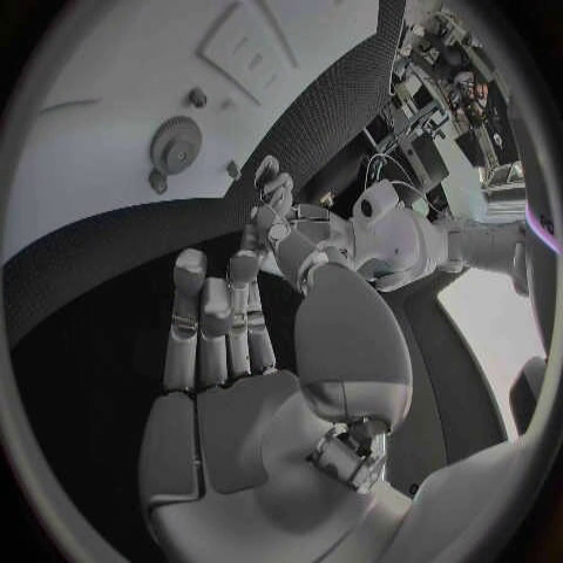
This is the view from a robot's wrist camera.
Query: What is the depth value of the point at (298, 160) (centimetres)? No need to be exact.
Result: 39
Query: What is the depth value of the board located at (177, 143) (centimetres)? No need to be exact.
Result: 12
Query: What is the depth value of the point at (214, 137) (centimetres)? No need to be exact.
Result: 16
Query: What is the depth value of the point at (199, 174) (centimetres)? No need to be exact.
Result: 20
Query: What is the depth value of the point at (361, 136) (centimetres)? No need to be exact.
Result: 82
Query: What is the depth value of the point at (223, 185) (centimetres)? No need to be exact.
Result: 27
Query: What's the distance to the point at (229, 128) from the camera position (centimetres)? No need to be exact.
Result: 17
